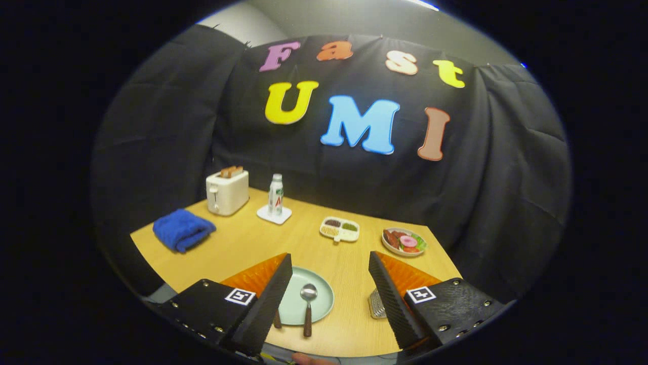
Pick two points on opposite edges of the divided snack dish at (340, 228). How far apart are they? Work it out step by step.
Actual size ≈ 16.6 cm
Edges: (320, 225), (359, 235)
Size in the image = √((359 − 320)² + (235 − 225)²) = 40 px
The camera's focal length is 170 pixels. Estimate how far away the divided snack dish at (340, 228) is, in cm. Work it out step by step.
Distance = focal length × actual size / size in the image = 170 × 16.6 / 40 = 70.6 cm
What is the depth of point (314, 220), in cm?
73.2
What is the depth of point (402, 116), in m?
0.682
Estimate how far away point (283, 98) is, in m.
0.783
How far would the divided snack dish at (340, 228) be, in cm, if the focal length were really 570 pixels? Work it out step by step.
Distance = focal length × actual size / size in the image = 570 × 16.6 / 40 = 236.6 cm
